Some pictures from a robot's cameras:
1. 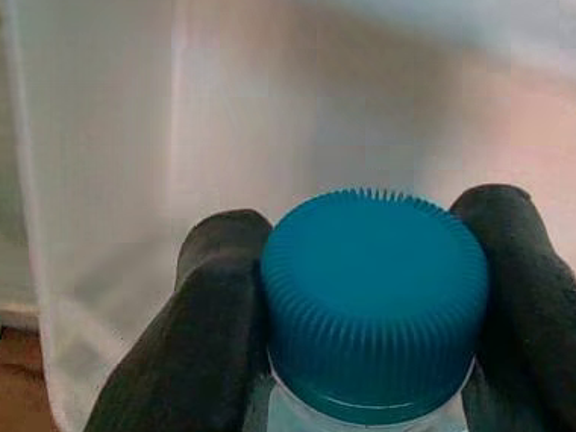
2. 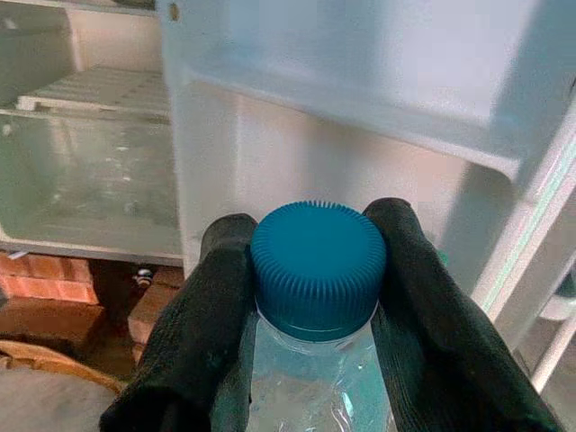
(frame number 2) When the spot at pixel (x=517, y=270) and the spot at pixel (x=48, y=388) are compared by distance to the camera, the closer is the spot at pixel (x=517, y=270).
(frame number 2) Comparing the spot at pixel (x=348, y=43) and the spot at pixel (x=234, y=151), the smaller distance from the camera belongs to the spot at pixel (x=348, y=43).
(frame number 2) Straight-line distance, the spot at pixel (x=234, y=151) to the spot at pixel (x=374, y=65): 8.4 inches.
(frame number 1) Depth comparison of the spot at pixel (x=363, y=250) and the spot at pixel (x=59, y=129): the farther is the spot at pixel (x=59, y=129).
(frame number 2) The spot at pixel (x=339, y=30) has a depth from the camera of 12.4 inches.
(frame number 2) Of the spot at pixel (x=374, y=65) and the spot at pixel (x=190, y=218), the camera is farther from the spot at pixel (x=190, y=218).
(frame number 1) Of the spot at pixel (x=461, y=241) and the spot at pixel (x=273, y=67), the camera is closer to the spot at pixel (x=461, y=241).
